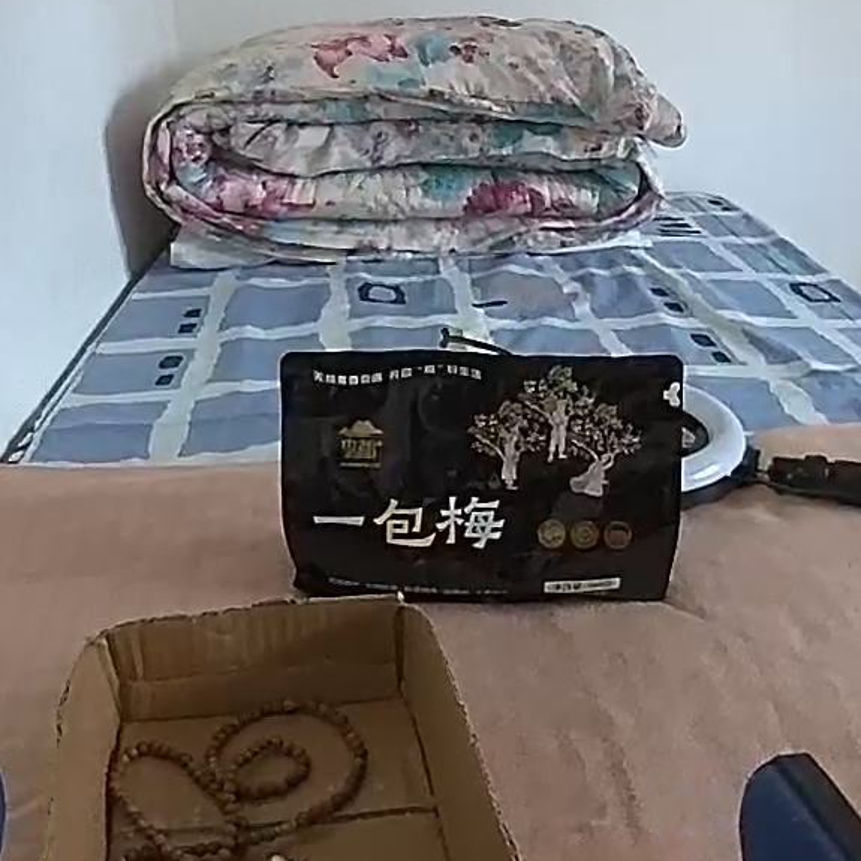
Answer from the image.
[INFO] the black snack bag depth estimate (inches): 21.1
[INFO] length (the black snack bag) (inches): 9.2
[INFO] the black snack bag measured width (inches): 5.8
